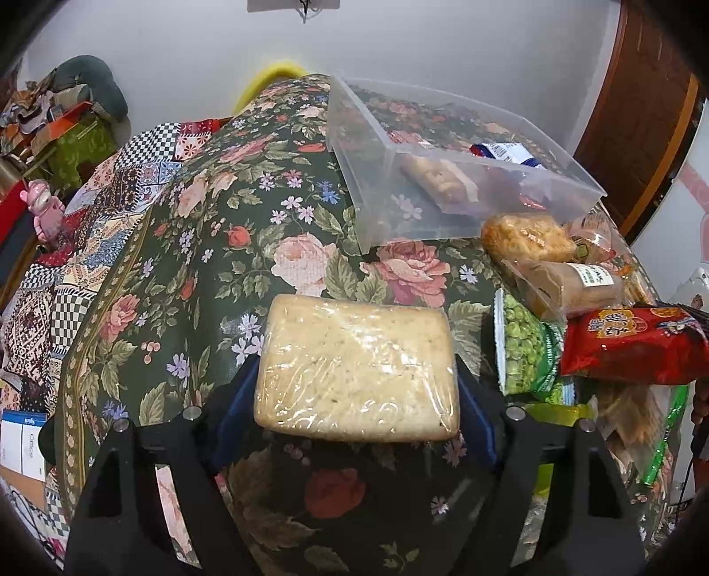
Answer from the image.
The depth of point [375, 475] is 100 mm.
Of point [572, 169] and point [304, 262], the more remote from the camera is point [572, 169].
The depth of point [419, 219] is 165 mm.
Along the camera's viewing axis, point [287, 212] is 185 mm out.
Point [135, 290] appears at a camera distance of 196 mm.
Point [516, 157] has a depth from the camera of 200 mm.
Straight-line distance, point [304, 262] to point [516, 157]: 211 mm.
